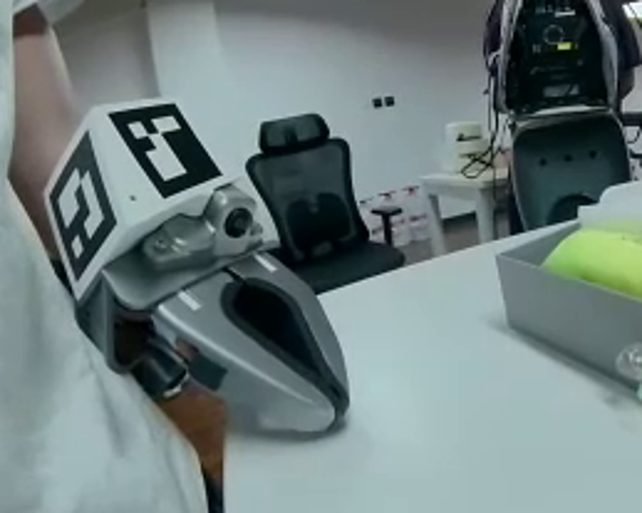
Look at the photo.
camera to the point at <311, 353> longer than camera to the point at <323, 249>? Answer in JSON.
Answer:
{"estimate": false}
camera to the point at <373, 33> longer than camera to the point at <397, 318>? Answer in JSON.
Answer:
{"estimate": true}
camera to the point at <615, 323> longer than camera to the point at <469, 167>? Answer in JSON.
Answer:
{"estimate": false}
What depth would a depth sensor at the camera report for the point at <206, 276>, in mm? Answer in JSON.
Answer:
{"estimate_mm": 217}
